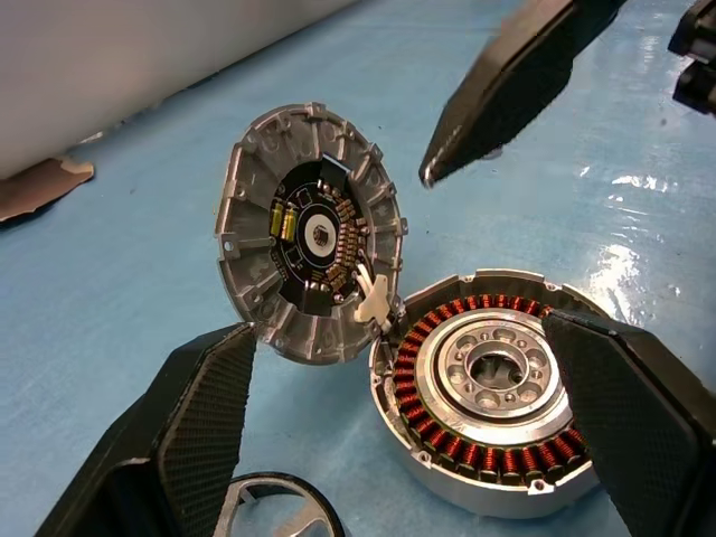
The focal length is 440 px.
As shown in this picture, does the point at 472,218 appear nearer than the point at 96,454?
No

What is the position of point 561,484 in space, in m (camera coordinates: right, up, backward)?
(0.057, -0.059, -0.128)

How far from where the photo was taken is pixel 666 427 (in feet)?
0.21

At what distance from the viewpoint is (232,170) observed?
12.9cm

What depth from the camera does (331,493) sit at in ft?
0.56

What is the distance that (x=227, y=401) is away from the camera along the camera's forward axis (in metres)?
0.09

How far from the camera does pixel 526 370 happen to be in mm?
159

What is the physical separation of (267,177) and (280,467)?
115 mm

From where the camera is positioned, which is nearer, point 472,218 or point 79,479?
point 79,479

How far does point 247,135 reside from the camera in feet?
0.43

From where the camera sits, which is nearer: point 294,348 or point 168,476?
point 168,476

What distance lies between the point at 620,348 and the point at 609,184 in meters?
0.25

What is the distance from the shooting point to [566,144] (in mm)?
323

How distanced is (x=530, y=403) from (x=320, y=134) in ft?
0.39

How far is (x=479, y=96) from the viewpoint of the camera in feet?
0.34

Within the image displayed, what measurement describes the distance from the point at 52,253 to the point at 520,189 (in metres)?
0.34

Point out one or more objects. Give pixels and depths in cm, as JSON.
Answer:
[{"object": "lid", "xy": [310, 232], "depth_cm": 15.9}, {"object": "housing", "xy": [487, 420], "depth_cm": 15.0}]

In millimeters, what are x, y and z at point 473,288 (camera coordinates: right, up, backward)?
(49, -4, -196)
